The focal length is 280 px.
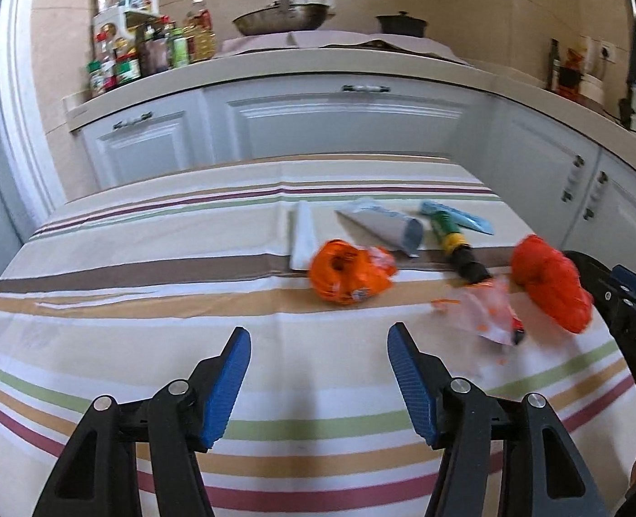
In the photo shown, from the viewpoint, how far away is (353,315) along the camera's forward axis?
0.18m

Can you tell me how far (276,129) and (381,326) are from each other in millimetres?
609

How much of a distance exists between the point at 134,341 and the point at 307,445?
5.52 inches

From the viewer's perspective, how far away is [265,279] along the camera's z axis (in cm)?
21.2

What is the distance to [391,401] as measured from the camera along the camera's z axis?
0.14 m

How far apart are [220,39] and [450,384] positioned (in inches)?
42.76

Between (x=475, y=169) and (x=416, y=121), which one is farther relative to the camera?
(x=475, y=169)

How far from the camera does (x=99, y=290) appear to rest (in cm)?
20.2

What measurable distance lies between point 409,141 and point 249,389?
2.453ft

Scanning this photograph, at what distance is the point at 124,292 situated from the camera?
0.20 m

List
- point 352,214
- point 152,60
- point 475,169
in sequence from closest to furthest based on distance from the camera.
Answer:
point 352,214
point 152,60
point 475,169

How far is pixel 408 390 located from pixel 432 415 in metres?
0.02

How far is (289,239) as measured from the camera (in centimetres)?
25.1

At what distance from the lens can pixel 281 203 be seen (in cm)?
30.1

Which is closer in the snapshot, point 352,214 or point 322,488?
point 322,488

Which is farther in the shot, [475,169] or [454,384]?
[475,169]

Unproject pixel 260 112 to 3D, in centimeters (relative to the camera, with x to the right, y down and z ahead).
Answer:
(-14.1, -35.7, 60.6)

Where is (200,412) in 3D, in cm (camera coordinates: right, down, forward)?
(-3.4, 4.5, 6.8)

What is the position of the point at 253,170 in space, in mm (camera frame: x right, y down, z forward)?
(-93, -126, 377)

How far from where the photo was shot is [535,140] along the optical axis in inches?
19.87

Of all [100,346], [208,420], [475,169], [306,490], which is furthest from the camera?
[475,169]

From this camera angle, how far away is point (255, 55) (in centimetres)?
49.4

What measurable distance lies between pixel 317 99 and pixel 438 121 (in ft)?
1.14
